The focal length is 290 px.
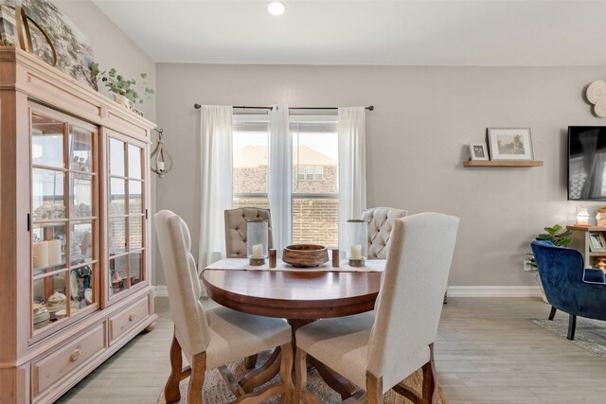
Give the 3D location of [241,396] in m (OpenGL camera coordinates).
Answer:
(-0.30, -0.97, -1.44)

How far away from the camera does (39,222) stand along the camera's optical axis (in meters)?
1.51

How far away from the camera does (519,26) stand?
2721 millimetres

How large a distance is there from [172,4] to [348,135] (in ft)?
6.74

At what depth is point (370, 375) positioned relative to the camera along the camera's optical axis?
112 cm

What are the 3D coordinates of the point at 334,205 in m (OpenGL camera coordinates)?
(0.38, -0.05, -3.47)

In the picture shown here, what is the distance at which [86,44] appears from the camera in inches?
89.4

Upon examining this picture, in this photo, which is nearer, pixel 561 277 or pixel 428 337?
pixel 428 337

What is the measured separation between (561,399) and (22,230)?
9.92 feet

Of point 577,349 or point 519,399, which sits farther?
point 577,349

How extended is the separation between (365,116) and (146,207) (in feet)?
8.20

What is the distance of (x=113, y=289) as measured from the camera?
2.10 m

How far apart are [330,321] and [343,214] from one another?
193 centimetres

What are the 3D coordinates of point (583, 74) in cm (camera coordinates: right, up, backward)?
(339, 154, -351)

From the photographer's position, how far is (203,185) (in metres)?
3.31

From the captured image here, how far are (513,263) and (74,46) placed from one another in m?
4.82

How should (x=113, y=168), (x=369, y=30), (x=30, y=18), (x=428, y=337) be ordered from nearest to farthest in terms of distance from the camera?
1. (x=428, y=337)
2. (x=30, y=18)
3. (x=113, y=168)
4. (x=369, y=30)

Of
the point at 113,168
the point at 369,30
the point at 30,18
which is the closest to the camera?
the point at 30,18

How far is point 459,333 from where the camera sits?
2508 mm

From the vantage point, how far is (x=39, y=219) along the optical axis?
59.5 inches

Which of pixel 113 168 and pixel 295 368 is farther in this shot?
pixel 113 168

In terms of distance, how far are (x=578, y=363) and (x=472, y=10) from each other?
2.86 meters

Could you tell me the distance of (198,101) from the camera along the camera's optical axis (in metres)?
3.42
